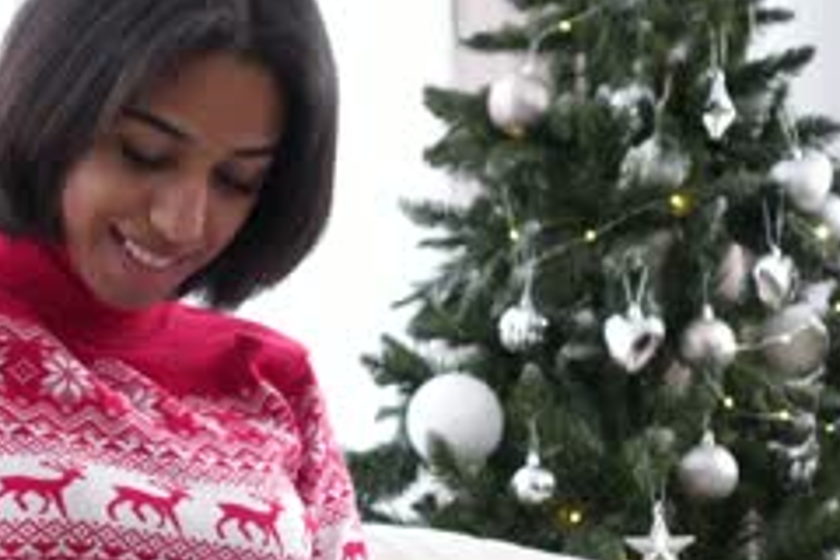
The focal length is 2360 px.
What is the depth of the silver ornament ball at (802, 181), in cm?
279.5
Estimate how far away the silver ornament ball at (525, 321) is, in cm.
278.9
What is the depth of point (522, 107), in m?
2.83
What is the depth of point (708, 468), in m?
2.71
